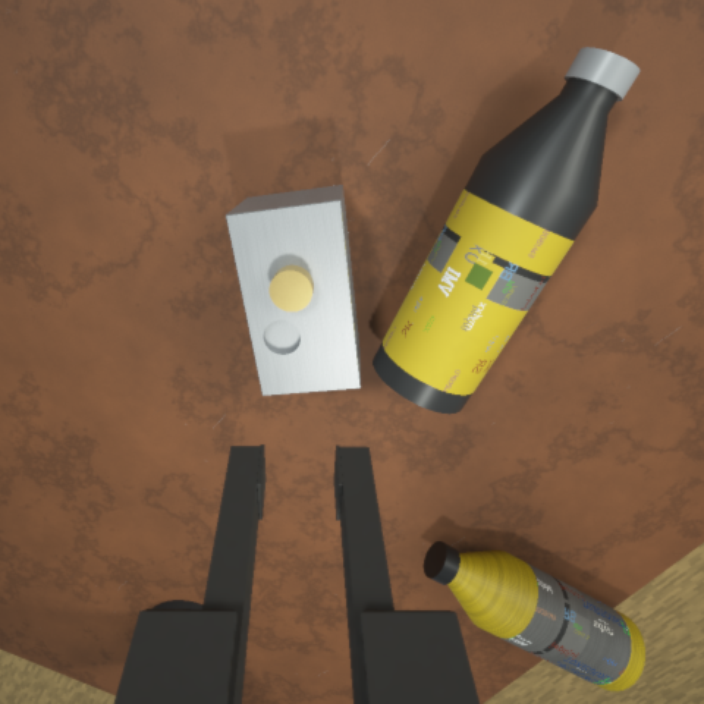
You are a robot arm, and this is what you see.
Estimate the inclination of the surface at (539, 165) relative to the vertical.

53 degrees

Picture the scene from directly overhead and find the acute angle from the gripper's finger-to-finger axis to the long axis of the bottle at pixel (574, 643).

29 degrees

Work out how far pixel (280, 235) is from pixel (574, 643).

382 mm

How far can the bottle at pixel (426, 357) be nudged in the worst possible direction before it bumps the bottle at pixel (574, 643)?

137 mm

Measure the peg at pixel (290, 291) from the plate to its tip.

11 mm

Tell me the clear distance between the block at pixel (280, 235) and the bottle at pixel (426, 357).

8 mm

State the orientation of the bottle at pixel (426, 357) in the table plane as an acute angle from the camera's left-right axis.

65 degrees

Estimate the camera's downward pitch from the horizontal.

64 degrees

